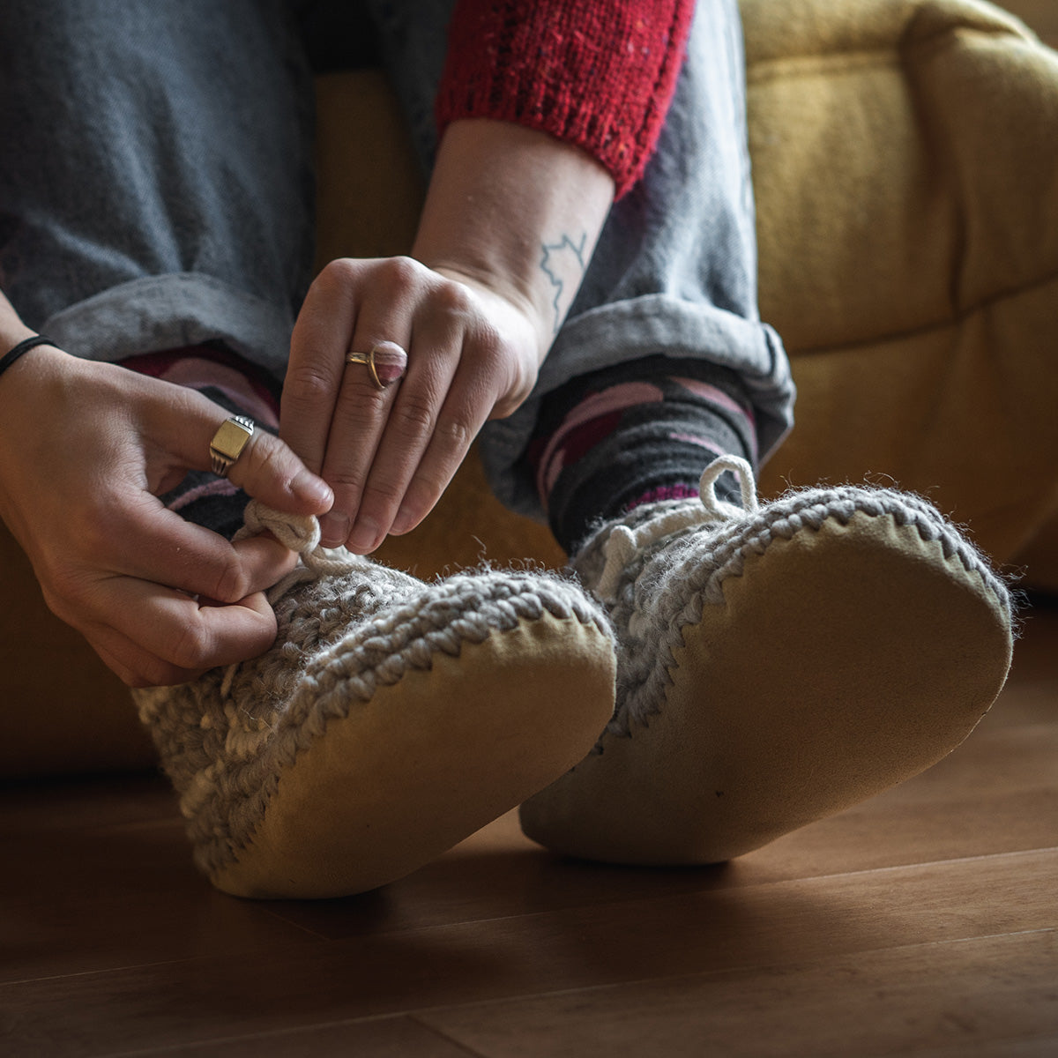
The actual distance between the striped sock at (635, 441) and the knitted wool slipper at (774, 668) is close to 18.3 cm.
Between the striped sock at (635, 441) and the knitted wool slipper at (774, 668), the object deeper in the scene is the striped sock.
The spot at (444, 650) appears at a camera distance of 52.4 cm.
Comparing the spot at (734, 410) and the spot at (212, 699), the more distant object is the spot at (734, 410).
